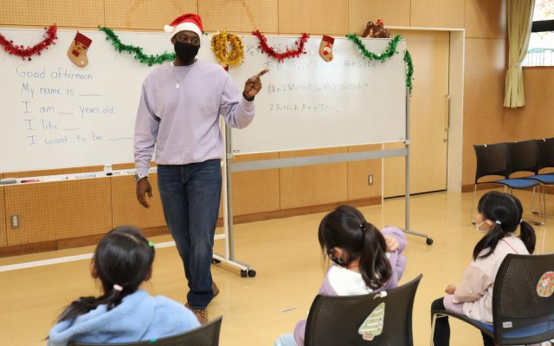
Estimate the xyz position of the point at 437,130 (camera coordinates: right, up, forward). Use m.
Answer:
(2.04, 0.55, 8.20)

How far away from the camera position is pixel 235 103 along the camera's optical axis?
369 cm

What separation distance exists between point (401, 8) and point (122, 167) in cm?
377

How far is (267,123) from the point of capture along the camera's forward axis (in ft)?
16.9

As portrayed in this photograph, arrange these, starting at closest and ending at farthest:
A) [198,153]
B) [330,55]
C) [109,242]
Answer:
[109,242] < [198,153] < [330,55]

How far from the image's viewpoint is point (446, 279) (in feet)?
15.3

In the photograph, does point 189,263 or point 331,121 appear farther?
point 331,121

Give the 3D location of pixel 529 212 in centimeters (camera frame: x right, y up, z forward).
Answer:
(272, -42, 693)

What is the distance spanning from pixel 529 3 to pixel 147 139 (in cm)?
618

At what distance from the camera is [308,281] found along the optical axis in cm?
469

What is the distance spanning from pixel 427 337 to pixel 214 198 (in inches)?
56.3

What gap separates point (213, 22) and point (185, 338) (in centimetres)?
490

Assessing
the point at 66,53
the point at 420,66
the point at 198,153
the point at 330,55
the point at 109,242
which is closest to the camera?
the point at 109,242

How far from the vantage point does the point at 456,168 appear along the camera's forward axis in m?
8.27

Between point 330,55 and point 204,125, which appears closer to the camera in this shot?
point 204,125

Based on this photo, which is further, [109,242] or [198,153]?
[198,153]

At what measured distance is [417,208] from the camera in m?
7.33

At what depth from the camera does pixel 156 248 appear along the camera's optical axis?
5406 millimetres

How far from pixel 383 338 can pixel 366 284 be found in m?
0.19

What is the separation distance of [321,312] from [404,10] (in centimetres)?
611

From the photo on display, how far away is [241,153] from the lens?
196 inches

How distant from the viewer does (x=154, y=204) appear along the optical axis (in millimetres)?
6145

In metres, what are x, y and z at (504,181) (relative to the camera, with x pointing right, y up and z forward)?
(2.27, -0.09, 6.41)
